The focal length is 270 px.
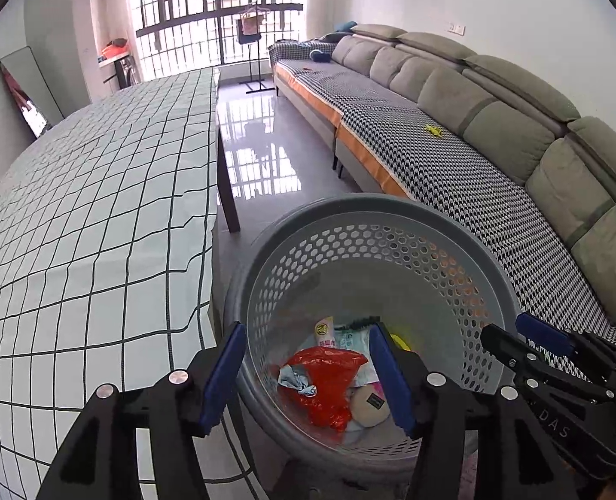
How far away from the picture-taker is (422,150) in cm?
87.6

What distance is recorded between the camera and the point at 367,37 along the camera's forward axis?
5.961 feet

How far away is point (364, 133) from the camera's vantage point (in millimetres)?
987

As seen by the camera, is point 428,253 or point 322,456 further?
point 428,253

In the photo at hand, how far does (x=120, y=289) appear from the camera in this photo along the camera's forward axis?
0.531 ft

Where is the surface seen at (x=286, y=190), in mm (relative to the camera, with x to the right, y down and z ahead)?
(-121, -332, 1447)

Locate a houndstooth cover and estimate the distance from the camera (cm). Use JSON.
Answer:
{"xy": [458, 179], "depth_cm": 77.3}

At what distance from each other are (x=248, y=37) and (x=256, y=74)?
653 millimetres

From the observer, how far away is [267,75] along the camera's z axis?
3.018m

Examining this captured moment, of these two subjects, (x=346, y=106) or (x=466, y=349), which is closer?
(x=466, y=349)

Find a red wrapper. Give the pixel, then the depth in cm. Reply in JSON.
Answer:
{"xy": [329, 381], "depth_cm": 29.5}

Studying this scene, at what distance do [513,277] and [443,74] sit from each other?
3.979ft

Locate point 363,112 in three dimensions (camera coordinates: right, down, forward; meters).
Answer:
(0.251, -0.626, 1.061)

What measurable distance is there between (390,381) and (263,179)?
5.057ft

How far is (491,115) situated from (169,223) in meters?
1.352

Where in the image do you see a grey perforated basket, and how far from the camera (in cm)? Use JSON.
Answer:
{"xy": [372, 213], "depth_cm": 27.9}

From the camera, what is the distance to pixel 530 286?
0.508 meters

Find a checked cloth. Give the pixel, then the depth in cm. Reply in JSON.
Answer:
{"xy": [92, 213], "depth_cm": 21.9}

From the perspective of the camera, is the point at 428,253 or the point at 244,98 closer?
the point at 428,253

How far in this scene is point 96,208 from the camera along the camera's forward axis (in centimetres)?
22.4

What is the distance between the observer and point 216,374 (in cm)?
7.7

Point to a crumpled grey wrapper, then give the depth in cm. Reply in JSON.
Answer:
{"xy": [294, 379], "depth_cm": 28.4}
